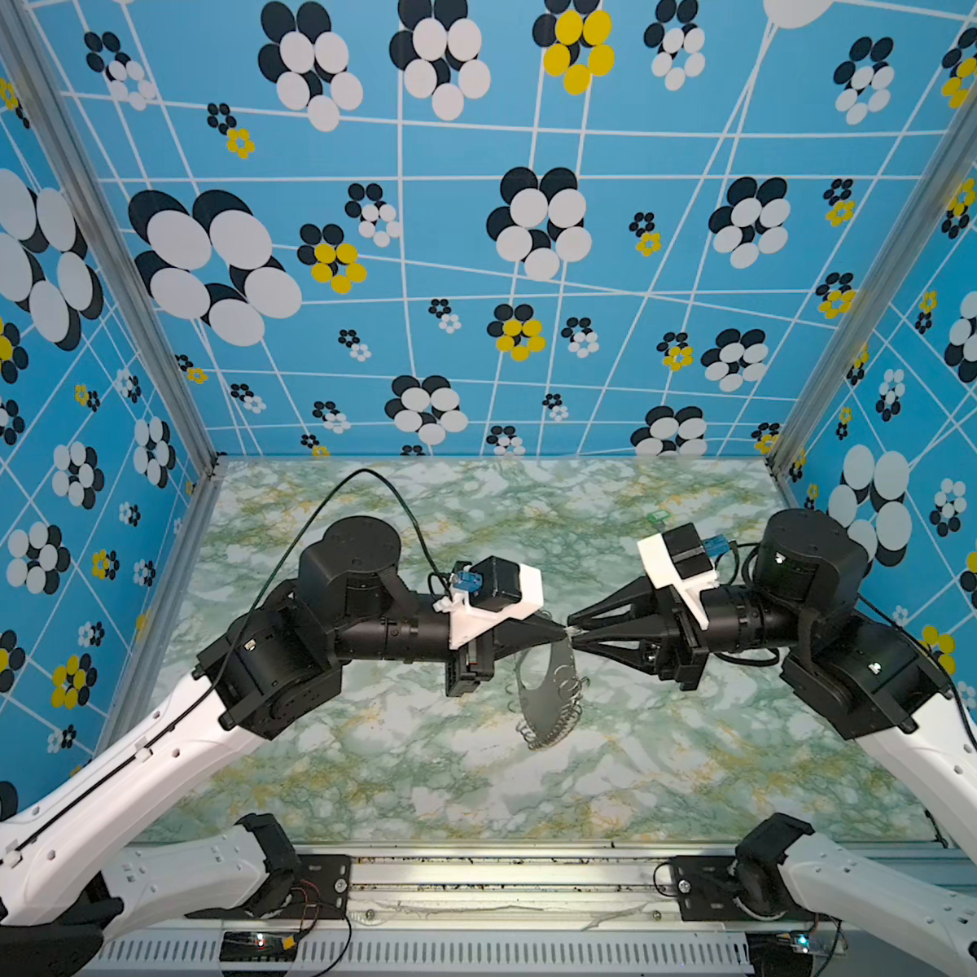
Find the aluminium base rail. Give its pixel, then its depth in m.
(590, 916), 0.733 m
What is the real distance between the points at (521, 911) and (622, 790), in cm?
20.3
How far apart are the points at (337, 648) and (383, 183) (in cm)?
70.0
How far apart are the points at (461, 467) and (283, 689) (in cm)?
84.0
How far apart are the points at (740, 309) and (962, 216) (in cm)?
29.0
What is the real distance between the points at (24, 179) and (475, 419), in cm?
77.1
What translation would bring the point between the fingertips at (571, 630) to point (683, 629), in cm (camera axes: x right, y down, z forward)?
8.4, -0.9, -4.1
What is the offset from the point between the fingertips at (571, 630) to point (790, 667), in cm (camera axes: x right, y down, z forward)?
16.4, 1.8, -5.6
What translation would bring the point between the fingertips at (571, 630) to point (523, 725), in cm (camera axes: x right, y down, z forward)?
-2.9, 12.8, 12.2
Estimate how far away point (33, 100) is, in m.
0.744
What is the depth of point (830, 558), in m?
0.440
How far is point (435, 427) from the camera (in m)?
1.209
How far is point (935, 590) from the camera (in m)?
0.860
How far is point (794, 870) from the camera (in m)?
0.616
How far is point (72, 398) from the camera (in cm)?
86.0
